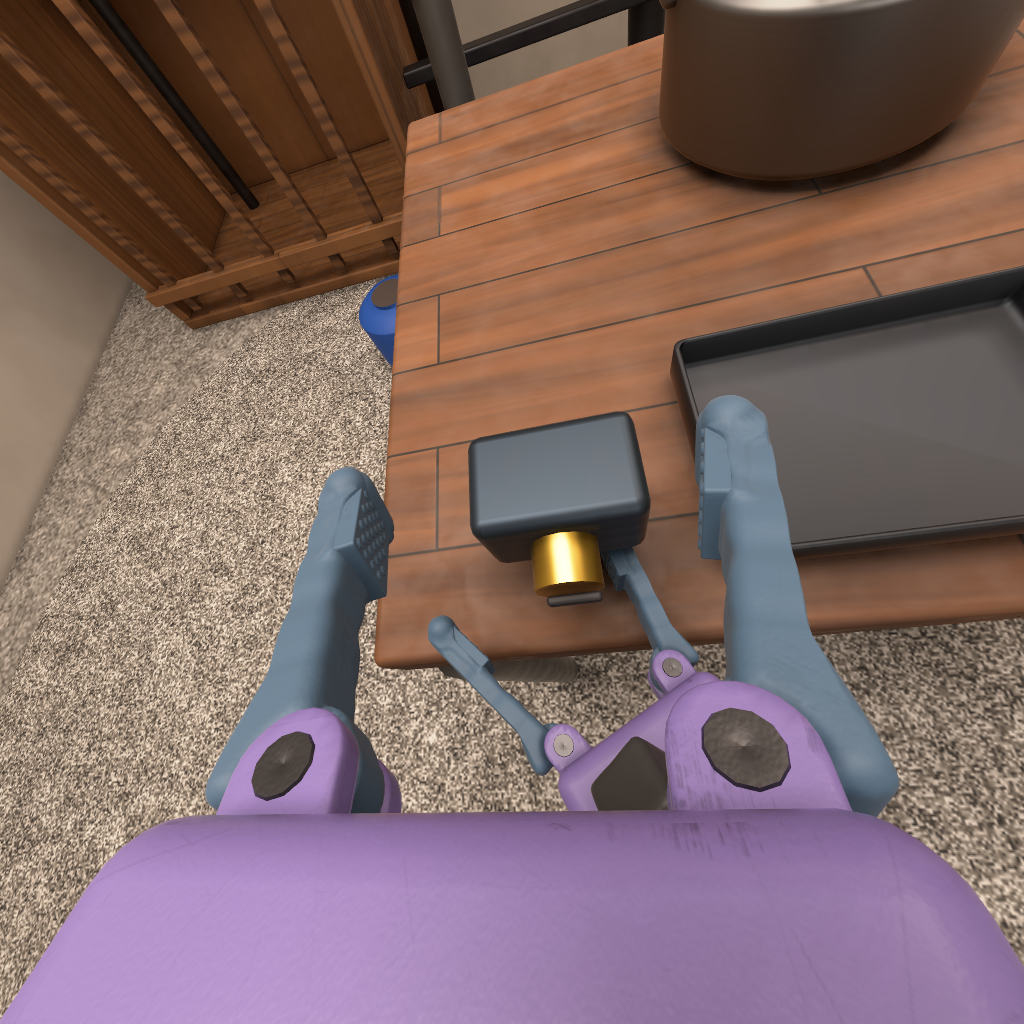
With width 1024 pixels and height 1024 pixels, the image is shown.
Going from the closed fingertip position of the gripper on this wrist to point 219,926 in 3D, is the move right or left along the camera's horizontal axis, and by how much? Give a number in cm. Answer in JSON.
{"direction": "left", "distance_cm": 3.2}

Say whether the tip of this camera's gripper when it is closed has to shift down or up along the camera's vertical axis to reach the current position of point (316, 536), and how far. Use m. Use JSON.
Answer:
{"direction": "down", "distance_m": 0.020}

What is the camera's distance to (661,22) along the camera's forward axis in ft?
4.07

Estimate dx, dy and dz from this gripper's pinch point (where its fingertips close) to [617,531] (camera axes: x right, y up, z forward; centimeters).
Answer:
(4.8, -2.3, 7.5)

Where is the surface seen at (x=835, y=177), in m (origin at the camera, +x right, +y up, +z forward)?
(0.278, 0.287, 0.357)

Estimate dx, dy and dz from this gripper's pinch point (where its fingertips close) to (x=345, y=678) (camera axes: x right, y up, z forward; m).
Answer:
(-0.041, -0.049, -0.046)

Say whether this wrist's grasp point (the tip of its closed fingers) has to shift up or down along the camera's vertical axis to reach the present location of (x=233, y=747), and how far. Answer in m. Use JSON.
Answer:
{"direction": "down", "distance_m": 0.052}

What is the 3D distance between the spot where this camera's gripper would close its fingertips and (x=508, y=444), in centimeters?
8.6

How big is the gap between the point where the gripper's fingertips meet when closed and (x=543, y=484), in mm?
70

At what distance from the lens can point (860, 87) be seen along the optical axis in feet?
0.96

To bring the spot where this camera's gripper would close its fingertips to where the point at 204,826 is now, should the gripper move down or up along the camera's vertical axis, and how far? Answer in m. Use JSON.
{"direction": "down", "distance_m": 0.049}

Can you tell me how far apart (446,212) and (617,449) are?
16.68 inches

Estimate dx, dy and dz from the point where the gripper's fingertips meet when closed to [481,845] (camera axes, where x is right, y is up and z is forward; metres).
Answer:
(-0.008, -0.045, -0.096)

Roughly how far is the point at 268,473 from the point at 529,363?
1393 millimetres

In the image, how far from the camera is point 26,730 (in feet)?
4.20

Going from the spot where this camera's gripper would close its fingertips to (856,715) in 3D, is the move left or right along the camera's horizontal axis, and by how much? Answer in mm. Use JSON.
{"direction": "right", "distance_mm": 38}

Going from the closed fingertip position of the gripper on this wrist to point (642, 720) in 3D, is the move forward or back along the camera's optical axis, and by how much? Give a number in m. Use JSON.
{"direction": "forward", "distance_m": 0.047}

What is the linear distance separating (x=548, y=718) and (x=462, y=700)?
214 mm

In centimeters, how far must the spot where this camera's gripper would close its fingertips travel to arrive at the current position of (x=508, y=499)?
7.2

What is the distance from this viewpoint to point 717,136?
35.3 cm
